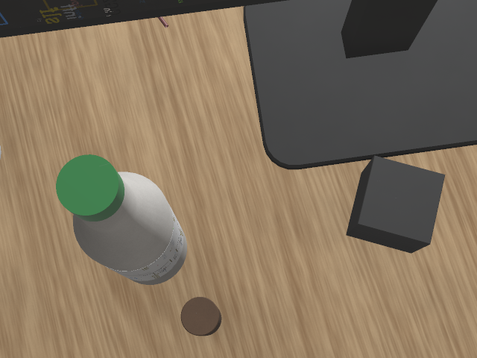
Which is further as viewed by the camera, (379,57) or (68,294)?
(379,57)

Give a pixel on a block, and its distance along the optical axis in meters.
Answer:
[396, 205], 0.486 meters

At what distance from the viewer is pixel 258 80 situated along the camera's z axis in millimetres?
558

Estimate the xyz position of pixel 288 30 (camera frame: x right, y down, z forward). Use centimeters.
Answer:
(4.4, -13.1, 57.0)

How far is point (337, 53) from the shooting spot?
0.564m

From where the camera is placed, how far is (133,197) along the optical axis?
35.4 centimetres

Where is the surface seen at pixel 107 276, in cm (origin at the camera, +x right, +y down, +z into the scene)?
(-10.7, 7.9, 52.9)

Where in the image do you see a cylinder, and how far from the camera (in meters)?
(200, 316), 0.452 meters

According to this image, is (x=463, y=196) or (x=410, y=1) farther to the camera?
(x=463, y=196)

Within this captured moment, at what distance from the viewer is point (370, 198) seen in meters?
0.488

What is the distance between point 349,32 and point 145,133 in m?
0.192

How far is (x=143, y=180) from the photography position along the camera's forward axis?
39.4 centimetres

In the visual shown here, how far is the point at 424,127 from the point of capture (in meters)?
0.548

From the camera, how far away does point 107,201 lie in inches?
12.12

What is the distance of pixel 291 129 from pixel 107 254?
0.738 feet

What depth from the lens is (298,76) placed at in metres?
0.559

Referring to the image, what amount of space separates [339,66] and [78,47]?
23.1cm

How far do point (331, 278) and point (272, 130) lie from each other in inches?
5.20

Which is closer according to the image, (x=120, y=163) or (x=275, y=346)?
(x=275, y=346)
